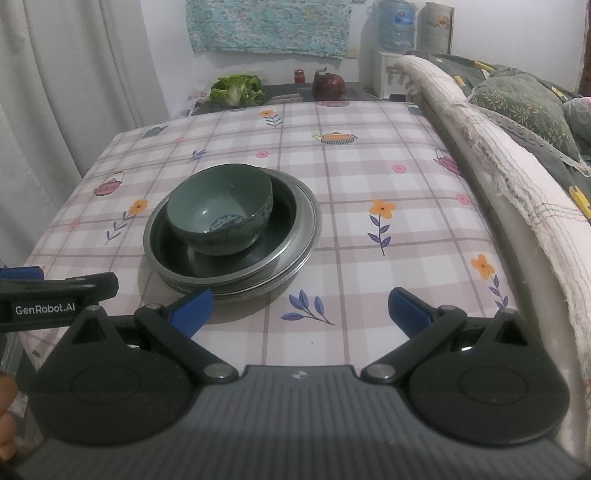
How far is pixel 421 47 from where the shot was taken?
159.7 centimetres

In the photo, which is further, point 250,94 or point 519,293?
point 250,94

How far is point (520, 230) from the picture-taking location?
10.60 inches

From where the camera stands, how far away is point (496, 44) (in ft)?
4.640

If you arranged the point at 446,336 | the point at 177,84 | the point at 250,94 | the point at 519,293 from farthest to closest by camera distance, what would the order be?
the point at 177,84 > the point at 250,94 > the point at 519,293 > the point at 446,336

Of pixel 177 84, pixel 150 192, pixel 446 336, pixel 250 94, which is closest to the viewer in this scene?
pixel 446 336

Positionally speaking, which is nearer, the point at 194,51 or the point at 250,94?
the point at 250,94

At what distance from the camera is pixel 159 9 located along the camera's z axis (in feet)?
4.090

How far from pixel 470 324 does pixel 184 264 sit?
0.876ft

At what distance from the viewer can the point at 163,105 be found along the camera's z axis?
1602 mm

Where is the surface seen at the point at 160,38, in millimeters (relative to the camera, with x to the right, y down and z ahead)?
(-938, -1266, 1373)

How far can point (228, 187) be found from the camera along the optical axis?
32.1cm

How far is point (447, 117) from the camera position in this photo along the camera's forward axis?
0.487m

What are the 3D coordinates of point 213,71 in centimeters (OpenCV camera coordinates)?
(-70.8, -128.3, 195.1)

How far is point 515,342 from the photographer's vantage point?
0.201 ft

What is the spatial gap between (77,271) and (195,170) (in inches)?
10.25

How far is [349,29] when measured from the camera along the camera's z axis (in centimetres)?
167.0

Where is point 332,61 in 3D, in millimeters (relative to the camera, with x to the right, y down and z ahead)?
(261, -1287, 1873)

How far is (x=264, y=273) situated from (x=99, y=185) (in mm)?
463

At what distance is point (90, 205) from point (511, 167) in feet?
2.376

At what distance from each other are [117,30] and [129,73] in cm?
33.9

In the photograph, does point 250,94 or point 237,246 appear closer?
point 237,246

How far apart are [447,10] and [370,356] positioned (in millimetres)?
2189
